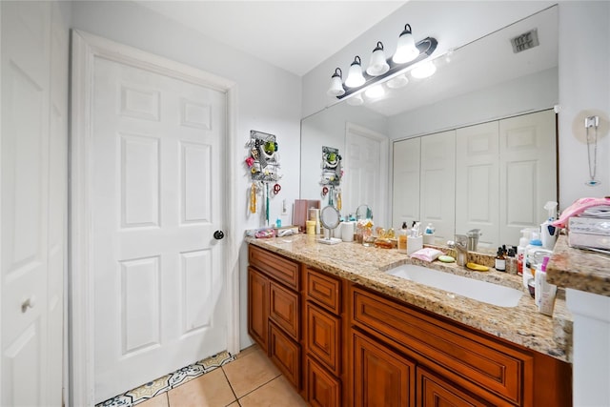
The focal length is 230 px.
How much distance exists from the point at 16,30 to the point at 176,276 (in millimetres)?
1362

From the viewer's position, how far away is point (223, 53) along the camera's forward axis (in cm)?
171

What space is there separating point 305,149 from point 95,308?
1820mm

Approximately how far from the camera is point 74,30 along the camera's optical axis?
1189 mm

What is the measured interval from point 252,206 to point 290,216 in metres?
0.39

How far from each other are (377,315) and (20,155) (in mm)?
1316

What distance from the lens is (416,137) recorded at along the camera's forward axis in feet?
4.37

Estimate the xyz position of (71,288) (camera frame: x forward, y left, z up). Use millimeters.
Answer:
(1214, 1257, -457)

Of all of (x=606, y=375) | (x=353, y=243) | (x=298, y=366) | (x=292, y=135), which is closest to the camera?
(x=606, y=375)

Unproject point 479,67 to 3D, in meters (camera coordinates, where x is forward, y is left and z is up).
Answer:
(1.10, -0.86, 0.67)

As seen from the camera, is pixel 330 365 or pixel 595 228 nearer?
pixel 595 228

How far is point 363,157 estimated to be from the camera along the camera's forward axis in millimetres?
1622

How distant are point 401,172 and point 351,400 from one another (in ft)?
3.98

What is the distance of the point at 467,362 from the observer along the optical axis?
63cm

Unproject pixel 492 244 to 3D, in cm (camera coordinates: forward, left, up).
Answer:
(109, -91, -20)

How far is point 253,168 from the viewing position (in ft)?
5.96

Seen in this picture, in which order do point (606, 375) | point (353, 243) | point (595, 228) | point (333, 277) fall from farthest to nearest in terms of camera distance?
point (353, 243) → point (333, 277) → point (595, 228) → point (606, 375)

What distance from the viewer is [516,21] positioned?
0.99 metres

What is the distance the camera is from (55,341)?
102 cm

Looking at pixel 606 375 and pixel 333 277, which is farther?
pixel 333 277

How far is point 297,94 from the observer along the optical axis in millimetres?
2143

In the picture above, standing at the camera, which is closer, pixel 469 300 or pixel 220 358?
pixel 469 300

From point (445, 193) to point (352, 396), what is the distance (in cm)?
108
